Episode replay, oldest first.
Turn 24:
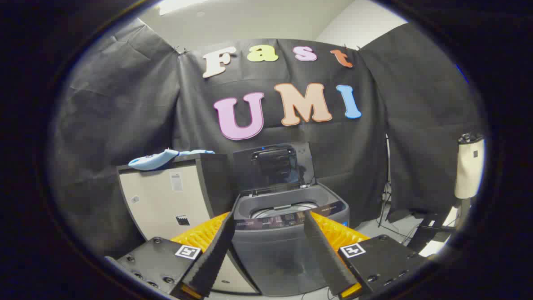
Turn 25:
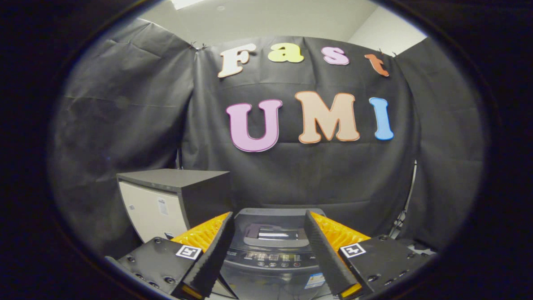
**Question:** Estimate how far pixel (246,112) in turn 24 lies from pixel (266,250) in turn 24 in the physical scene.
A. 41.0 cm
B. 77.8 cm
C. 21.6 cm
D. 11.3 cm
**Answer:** B

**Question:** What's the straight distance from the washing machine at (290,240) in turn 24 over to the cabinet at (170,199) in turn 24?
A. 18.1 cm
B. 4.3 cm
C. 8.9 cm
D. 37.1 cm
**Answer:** D

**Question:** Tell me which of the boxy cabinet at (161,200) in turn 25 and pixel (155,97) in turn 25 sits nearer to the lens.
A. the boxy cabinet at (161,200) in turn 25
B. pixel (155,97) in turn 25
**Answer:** A

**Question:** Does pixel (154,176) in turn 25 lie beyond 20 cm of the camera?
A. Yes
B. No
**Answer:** A

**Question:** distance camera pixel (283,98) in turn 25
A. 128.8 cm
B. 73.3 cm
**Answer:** B

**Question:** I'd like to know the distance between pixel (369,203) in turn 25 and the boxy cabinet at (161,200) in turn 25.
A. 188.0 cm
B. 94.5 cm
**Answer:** B

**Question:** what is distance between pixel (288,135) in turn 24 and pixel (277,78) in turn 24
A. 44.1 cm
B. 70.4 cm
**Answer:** A

